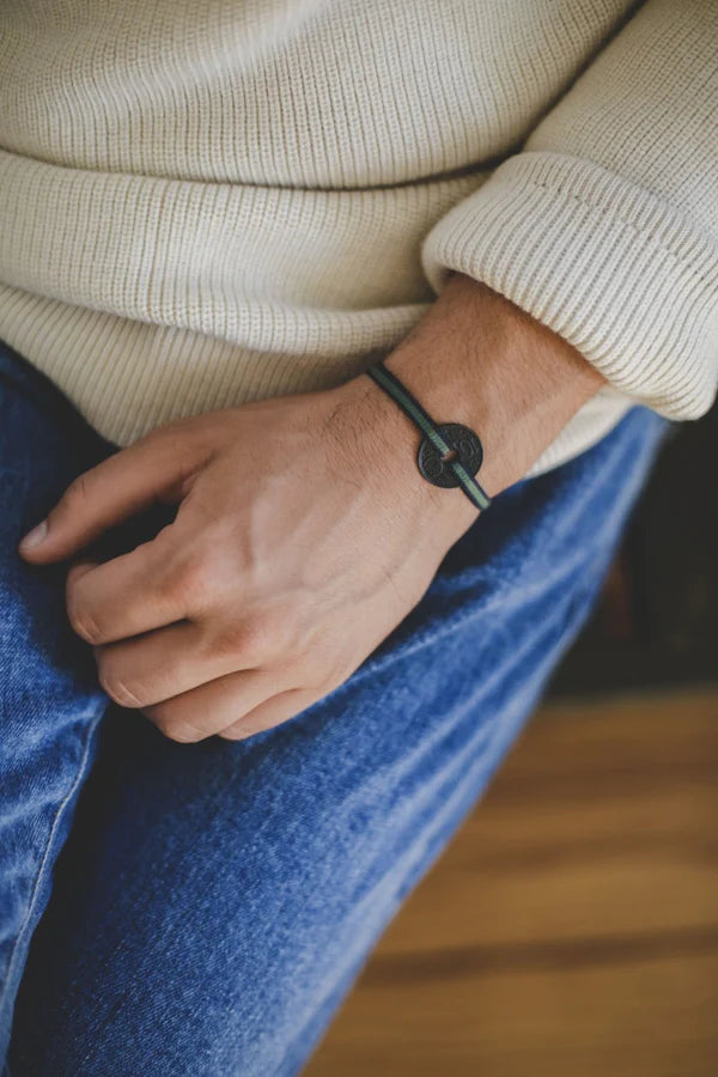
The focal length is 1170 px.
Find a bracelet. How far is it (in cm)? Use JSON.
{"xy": [438, 442], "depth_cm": 39.6}
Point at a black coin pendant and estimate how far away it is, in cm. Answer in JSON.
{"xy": [460, 451], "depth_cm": 39.7}
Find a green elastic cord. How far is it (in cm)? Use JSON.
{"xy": [427, 430], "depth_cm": 39.5}
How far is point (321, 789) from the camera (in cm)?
41.9
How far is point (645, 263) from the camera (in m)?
0.38
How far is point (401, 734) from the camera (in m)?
0.43
